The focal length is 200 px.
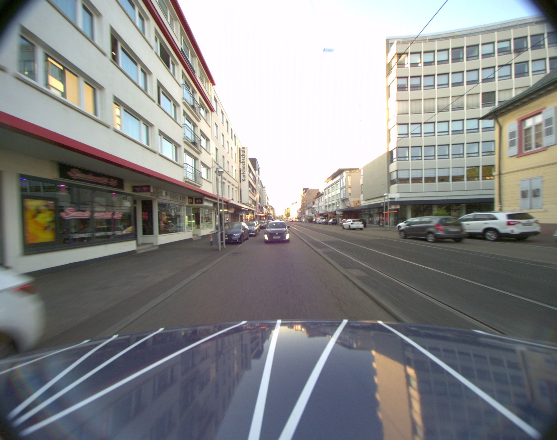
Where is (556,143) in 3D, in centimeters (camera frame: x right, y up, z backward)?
(1619, 458, -1144)

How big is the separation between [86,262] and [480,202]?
38424mm

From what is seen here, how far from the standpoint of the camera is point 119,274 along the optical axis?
622 cm

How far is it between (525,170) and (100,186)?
77.4 feet

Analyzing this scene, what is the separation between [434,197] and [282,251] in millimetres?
27713

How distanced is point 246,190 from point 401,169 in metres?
23.9

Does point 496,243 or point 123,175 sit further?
point 496,243

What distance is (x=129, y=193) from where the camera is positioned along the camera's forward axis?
881cm

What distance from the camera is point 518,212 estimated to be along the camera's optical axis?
13302mm

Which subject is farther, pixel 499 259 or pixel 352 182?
pixel 352 182

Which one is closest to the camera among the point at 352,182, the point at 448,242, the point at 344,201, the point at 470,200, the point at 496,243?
the point at 448,242

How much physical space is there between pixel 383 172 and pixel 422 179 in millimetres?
5187

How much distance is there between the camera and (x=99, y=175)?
7.11 m

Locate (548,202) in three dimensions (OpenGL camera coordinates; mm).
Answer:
(16308, 1218, -11849)

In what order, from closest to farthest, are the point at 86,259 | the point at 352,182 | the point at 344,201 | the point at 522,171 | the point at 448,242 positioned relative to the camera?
the point at 86,259 → the point at 448,242 → the point at 522,171 → the point at 352,182 → the point at 344,201

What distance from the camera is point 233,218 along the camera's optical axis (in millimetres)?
28182

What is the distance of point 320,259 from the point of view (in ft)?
25.4

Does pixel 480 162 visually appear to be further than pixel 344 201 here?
No

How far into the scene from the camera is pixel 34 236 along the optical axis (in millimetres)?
5395

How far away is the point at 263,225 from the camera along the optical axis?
34328 mm

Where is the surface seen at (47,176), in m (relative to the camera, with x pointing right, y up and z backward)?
(-6.74, 1.32, -5.68)

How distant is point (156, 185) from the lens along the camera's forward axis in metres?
9.32

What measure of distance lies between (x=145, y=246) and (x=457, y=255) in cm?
1466
